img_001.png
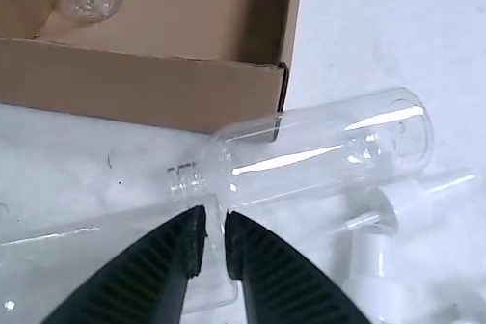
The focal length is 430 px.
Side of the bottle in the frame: right.
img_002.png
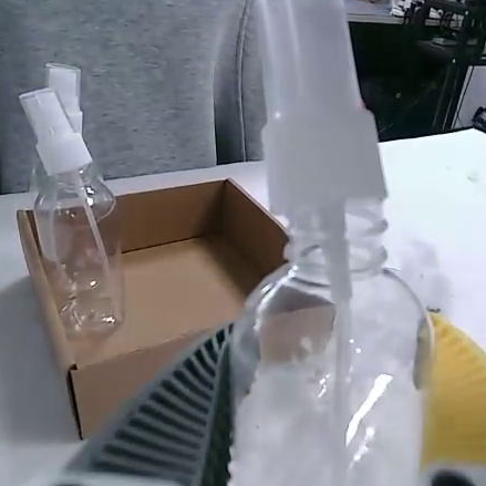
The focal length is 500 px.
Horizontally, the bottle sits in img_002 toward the left.
